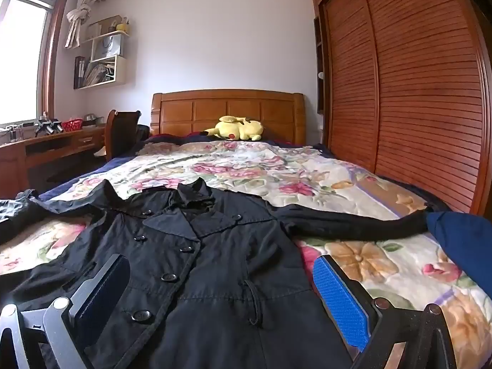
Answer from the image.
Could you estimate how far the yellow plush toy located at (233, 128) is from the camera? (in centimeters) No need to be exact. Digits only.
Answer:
166
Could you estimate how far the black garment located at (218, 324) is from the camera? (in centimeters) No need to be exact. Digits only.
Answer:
20
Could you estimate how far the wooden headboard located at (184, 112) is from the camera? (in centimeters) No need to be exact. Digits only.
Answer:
185
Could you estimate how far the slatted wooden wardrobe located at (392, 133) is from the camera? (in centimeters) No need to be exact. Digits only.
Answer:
74
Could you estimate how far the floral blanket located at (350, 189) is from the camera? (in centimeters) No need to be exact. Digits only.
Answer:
64
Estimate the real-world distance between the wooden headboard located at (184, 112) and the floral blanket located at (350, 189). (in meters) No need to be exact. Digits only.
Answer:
1.60
